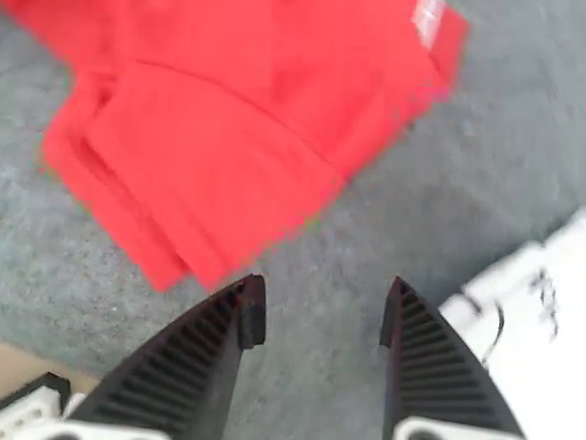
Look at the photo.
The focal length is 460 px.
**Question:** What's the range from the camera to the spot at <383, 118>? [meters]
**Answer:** About 0.259 meters from the camera.

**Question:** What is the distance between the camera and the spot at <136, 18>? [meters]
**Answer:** Roughly 0.232 meters from the viewpoint.

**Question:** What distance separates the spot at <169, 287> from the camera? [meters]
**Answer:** Approximately 0.260 meters.

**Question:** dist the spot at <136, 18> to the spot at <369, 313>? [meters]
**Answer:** 0.215 meters or so.

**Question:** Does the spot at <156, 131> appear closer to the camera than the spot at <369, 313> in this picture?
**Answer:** Yes

